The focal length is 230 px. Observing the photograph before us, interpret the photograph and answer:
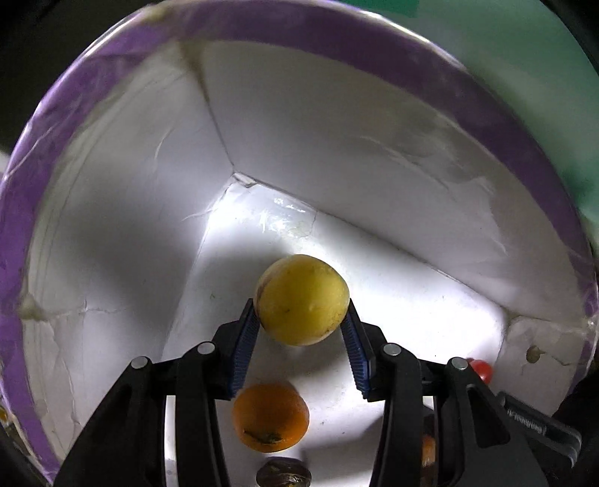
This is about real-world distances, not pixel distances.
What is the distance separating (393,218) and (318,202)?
4.7 cm

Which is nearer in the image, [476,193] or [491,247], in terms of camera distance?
[476,193]

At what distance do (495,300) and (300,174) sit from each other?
218 millimetres

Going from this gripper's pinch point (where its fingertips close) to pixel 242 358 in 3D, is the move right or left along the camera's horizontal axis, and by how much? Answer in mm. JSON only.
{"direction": "left", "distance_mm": 23}

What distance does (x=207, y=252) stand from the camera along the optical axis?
5.50 inches

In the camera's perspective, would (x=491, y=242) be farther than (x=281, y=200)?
No

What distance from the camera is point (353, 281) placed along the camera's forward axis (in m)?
0.152

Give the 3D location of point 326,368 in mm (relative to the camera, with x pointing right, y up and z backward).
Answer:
(18, -84, -145)

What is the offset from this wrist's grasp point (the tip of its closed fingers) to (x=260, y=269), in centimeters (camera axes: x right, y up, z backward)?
(-2.5, 2.2, -1.3)

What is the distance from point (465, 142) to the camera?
0.049 metres

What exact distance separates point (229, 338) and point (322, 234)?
9.2 centimetres

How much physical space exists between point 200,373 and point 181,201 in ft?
0.255

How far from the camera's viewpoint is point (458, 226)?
9.3 centimetres

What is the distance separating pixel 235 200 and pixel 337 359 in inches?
5.02

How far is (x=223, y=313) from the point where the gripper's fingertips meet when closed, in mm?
51

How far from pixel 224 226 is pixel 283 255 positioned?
0.042 metres

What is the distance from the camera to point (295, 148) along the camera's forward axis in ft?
0.301

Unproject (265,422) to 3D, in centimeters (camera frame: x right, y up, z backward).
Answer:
(-1.9, -9.3, -9.7)

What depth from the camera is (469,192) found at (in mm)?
67

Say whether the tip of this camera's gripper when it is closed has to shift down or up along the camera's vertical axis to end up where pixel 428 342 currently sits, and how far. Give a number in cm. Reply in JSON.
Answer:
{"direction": "down", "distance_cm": 4.3}

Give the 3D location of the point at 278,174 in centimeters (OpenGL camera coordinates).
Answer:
(-1.3, 4.1, -12.5)

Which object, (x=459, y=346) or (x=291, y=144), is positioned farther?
(x=459, y=346)

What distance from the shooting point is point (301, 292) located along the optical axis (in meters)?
0.100

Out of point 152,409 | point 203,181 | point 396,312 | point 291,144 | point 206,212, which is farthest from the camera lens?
point 396,312

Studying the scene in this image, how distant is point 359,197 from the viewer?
11.3 cm

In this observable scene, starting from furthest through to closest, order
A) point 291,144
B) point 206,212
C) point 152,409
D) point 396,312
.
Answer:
point 396,312
point 206,212
point 291,144
point 152,409

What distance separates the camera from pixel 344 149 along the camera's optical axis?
80mm
